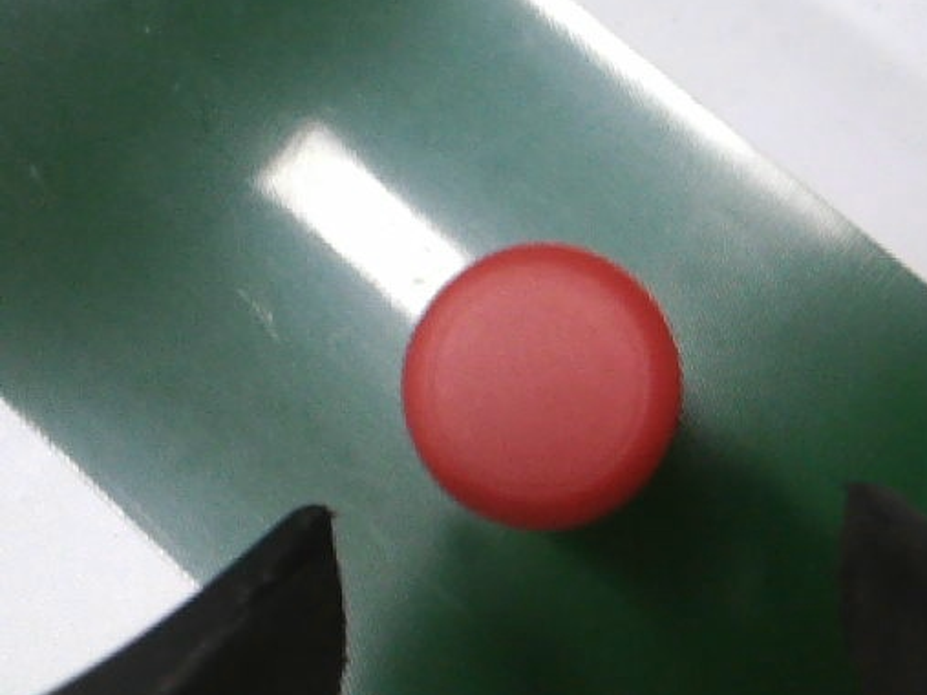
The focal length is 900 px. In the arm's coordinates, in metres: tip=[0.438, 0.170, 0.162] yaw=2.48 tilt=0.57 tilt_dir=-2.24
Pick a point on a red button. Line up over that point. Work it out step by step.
Red button: at (542, 381)
Where the gripper would land: (599, 545)
Error right in the image ~ -0.007 m
Error up in the image ~ 0.024 m
Image right, in the arm's axes = (cos(yaw), sin(yaw)) = (cos(2.48), sin(2.48)) = (-0.789, 0.614)
Image up, in the arm's axes = (-sin(yaw), cos(yaw)) = (-0.614, -0.789)
Move = error right * image right + error up * image up = -0.007 * (-0.789, 0.614) + 0.024 * (-0.614, -0.789) = (-0.009, -0.023) m
New position = tip + move = (0.438, 0.170) + (-0.009, -0.023) = (0.429, 0.147) m
Distance to move = sqrt((-0.009)**2 + (-0.023)**2) = 0.025 m
Already lined up (within 0.02 m)? 0.025 >= 0.02, so no
